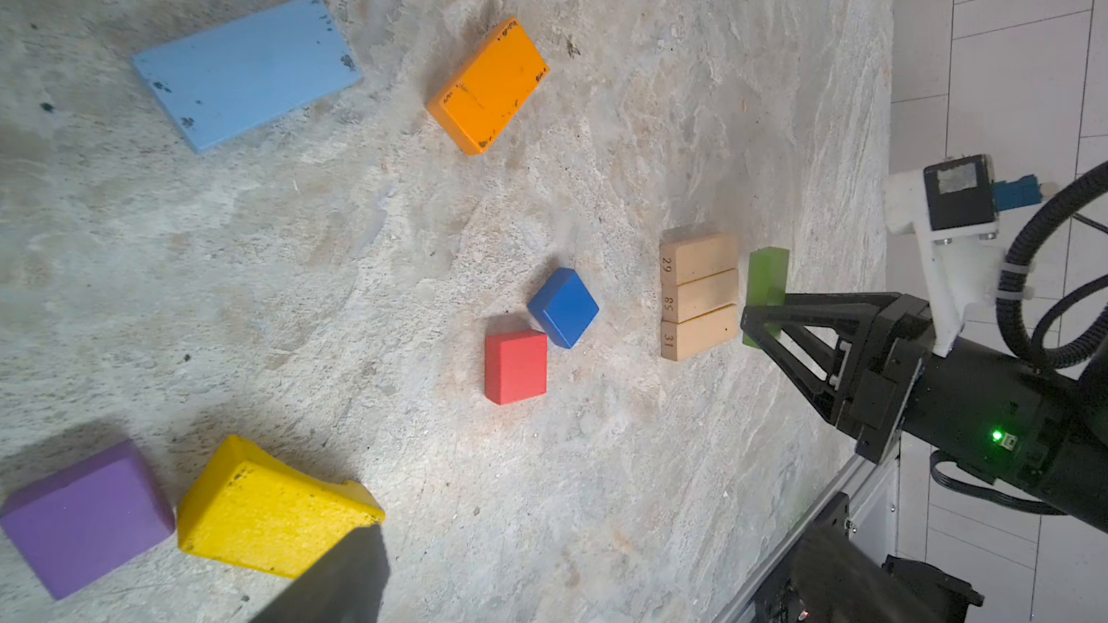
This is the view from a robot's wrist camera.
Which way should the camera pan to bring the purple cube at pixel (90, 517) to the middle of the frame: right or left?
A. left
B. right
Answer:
A
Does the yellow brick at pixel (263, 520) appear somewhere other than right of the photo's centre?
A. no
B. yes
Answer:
B
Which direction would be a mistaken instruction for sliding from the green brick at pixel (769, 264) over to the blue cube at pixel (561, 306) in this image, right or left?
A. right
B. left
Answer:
A
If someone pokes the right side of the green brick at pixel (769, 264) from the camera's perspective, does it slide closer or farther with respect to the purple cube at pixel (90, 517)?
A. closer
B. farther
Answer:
A
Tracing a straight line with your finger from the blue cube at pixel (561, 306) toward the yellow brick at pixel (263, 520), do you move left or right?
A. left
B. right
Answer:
A
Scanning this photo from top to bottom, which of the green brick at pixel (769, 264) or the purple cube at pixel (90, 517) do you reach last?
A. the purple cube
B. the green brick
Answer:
A
